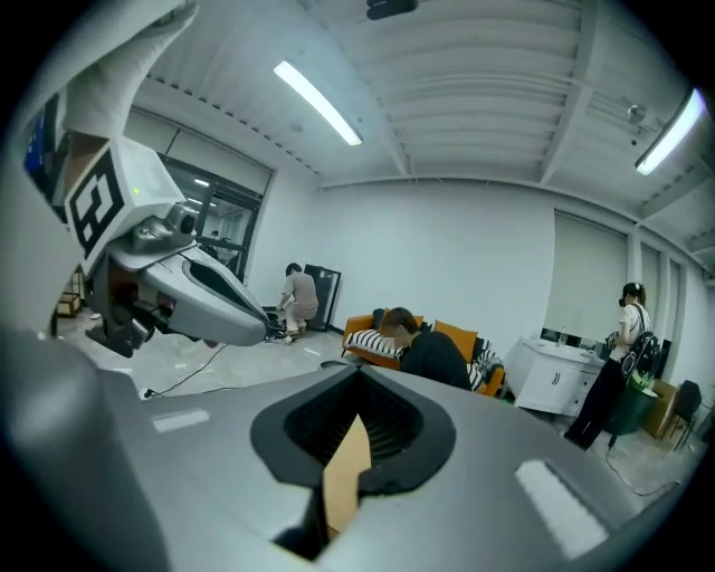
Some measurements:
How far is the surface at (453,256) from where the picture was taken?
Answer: The surface at (453,256) is at a depth of 2.04 metres.
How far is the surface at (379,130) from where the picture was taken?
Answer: The surface at (379,130) is at a depth of 1.58 metres.
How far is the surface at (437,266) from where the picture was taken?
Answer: The surface at (437,266) is at a depth of 2.13 metres.
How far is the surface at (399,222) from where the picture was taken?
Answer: The surface at (399,222) is at a depth of 2.43 metres.
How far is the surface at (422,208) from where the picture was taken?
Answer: The surface at (422,208) is at a depth of 2.29 metres.
